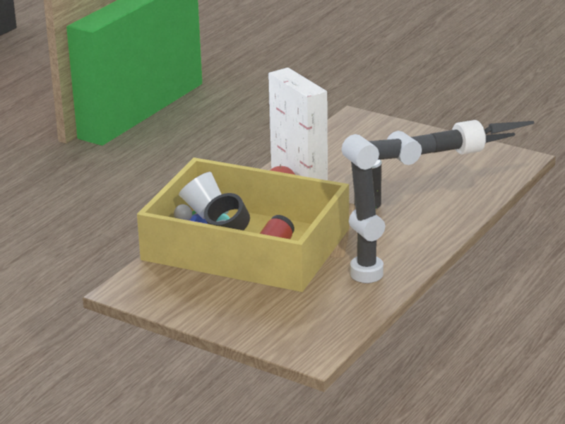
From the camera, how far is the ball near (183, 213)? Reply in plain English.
In this image, the depth of the ball near (183, 213) is roughly 345 cm.
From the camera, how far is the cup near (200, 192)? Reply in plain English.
In camera coordinates, the cup near (200, 192) has a depth of 344 cm.
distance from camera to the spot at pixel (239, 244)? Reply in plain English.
Relative to the camera, the spot at pixel (239, 244) sits at a depth of 332 cm.
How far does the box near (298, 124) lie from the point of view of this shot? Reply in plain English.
Along the camera's viewing axis, the box near (298, 124) is 363 cm out.
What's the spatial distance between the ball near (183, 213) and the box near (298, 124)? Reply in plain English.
The estimated distance from the box near (298, 124) to the ball near (183, 213) is 39 cm.
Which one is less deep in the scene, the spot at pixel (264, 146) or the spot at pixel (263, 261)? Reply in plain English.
From the camera's viewpoint, the closer of the spot at pixel (264, 146) and the spot at pixel (263, 261) is the spot at pixel (263, 261).
